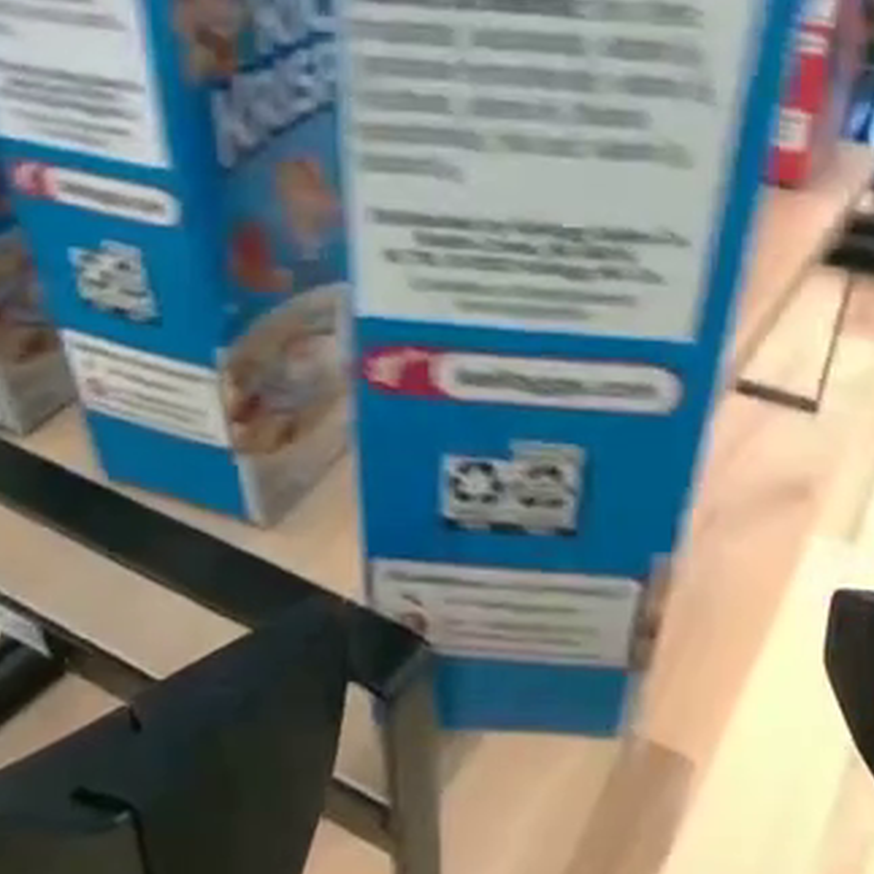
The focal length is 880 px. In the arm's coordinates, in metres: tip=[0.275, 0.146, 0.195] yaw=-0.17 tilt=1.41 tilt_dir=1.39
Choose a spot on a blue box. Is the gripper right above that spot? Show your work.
Blue box: pixel (539, 345)
Going straight down, the gripper lands at: (587, 638)
Offset right in the picture ≈ -0.008 m
Offset up in the picture ≈ 0.007 m
Picture right, in the arm's axes = (cos(yaw), sin(yaw)) = (cos(-0.17), sin(-0.17)) = (0.986, -0.169)
Picture up, in the arm's axes = (-sin(yaw), cos(yaw)) = (0.169, 0.986)
Move = offset right · picture right + offset up · picture up = -0.008 · (0.986, -0.169) + 0.007 · (0.169, 0.986) = (-0.007, 0.008) m
New position = tip + move = (0.275, 0.146) + (-0.007, 0.008) = (0.268, 0.154) m
Length of the move = √((-0.007)² + 0.008²) = 0.011 m
Lined up (within 0.02 m)? 0.011 < 0.02, so yes
